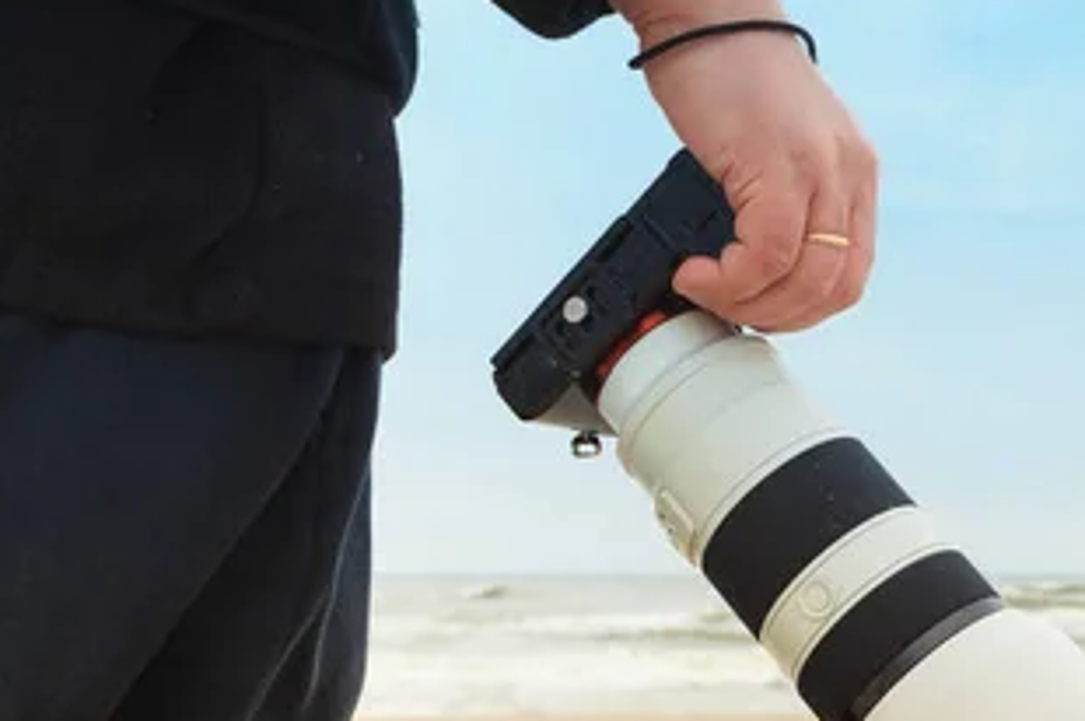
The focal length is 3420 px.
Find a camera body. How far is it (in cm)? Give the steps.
Location: (610, 299)
Endpoints: (516, 414), (708, 176)
Span in pixels = √((708 − 516)² + (414 − 176)²) = 306 px
Real span ≈ 11.4 cm
Distance from the camera = focal length × real span ÷ span in pixels = 3420 × 11.4 ÷ 306 = 127.4 cm
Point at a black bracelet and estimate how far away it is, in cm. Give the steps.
Location: (722, 29)
Endpoints: (631, 57), (810, 33)
Span in pixels = √((810 − 631)² + (57 − 33)²) = 181 px
Real span ≈ 6.3 cm
Distance from the camera = focal length × real span ÷ span in pixels = 3420 × 6.3 ÷ 181 = 119.0 cm
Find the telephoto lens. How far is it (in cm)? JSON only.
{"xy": [838, 572], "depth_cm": 127.5}
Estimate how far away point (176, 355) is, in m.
1.15
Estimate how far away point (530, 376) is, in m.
1.30
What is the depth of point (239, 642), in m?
1.19
